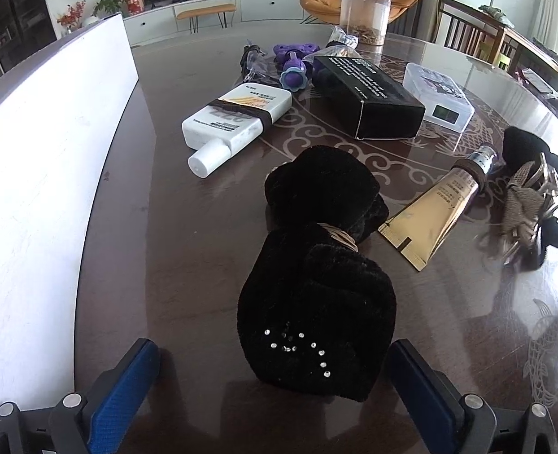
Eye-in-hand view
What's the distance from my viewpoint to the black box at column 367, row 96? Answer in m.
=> roughly 0.172 m
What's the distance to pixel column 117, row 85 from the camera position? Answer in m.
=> roughly 0.213 m
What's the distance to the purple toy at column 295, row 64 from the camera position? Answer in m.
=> roughly 0.237 m
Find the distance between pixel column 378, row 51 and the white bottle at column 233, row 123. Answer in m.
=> roughly 0.340 m
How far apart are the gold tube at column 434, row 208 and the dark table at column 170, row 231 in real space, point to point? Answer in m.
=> roughly 0.151 m
